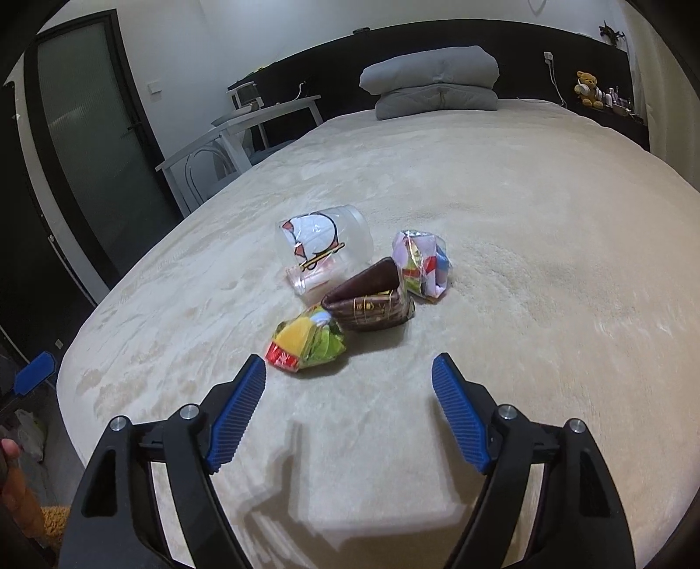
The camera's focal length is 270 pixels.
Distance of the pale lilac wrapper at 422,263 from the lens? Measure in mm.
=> ~195 mm
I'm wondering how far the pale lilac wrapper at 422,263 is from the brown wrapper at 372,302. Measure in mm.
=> ~61 mm
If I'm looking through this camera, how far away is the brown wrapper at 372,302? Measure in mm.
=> ~160 mm
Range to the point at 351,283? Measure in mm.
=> ~166 mm
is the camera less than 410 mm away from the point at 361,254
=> Yep
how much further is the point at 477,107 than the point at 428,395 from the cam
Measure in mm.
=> ~779 mm
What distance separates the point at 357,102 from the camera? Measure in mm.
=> ~1462 mm
